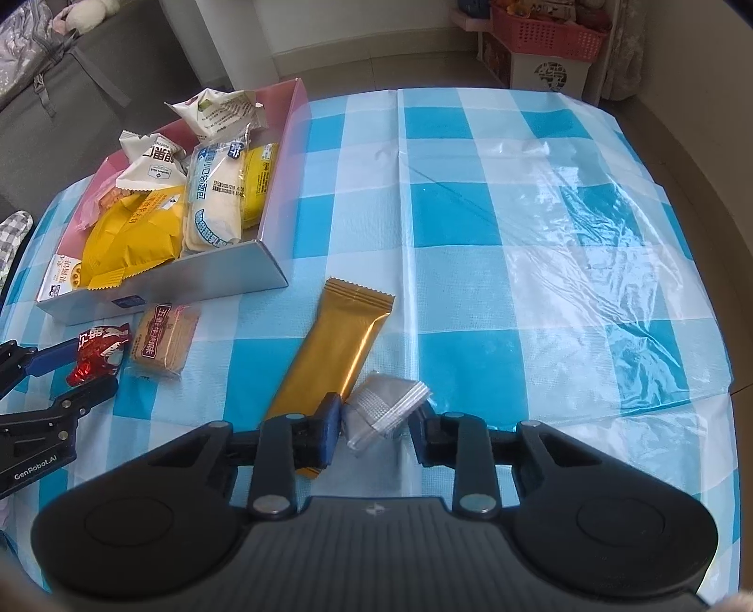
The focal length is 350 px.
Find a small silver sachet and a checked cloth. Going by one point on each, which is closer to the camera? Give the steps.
Small silver sachet: at (384, 407), depth: about 12.9 cm
Checked cloth: at (471, 226), depth: about 21.3 cm
Depths: 12.9 < 21.3
Closer: small silver sachet
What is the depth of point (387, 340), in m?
0.19
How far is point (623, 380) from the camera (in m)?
0.16
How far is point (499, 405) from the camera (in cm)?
16.5
